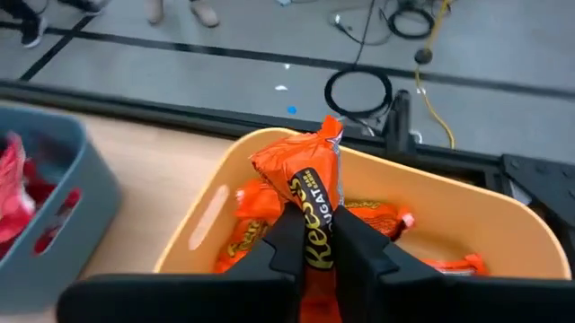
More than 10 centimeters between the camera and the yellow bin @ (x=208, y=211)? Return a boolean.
true
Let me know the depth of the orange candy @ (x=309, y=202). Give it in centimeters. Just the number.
9
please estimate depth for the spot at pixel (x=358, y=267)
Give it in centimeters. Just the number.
7
